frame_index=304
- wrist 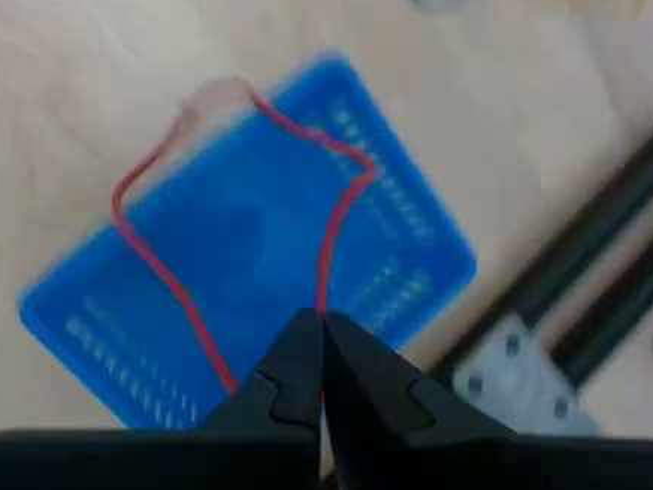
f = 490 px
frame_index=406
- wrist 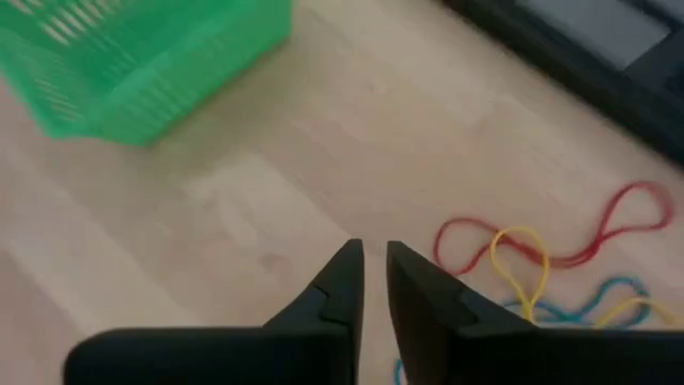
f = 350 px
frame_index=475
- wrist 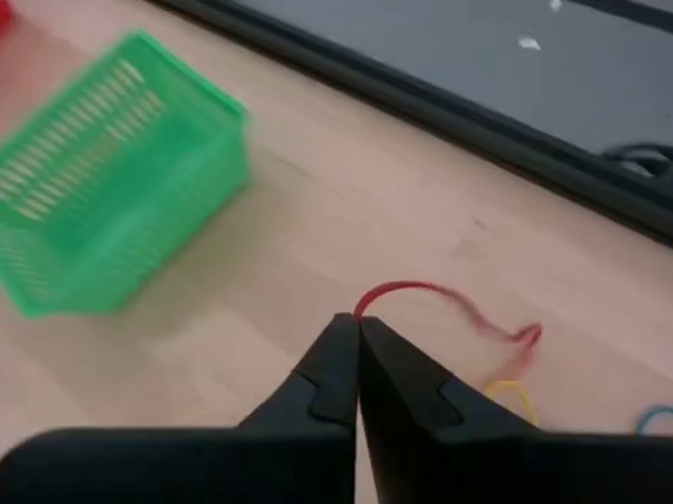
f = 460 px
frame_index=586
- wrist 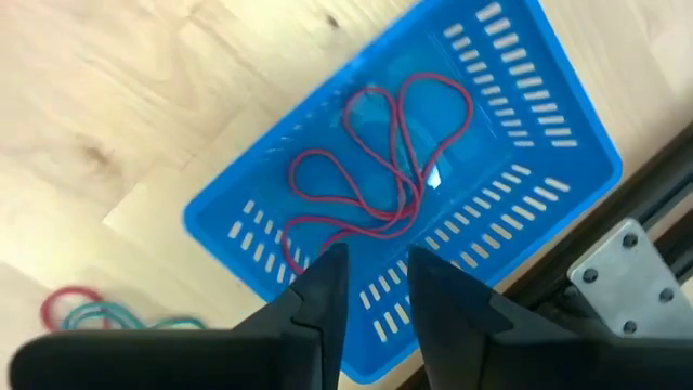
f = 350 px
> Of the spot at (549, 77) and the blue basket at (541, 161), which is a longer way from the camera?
the blue basket at (541, 161)
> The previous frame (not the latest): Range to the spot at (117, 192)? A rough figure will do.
30 cm
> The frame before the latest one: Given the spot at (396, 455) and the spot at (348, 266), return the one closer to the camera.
the spot at (396, 455)
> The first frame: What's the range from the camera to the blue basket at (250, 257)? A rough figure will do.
24 cm
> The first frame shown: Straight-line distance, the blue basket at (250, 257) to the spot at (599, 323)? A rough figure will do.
22 cm
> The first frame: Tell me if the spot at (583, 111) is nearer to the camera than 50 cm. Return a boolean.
true
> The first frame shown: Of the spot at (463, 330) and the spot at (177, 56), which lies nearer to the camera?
the spot at (177, 56)
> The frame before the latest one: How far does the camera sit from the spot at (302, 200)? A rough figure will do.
28 cm
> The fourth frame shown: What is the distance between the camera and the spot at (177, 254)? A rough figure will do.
19 cm
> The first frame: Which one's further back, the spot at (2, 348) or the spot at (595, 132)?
the spot at (595, 132)
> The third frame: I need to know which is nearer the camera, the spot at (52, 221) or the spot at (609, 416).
the spot at (609, 416)
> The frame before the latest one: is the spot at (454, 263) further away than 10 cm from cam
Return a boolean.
true
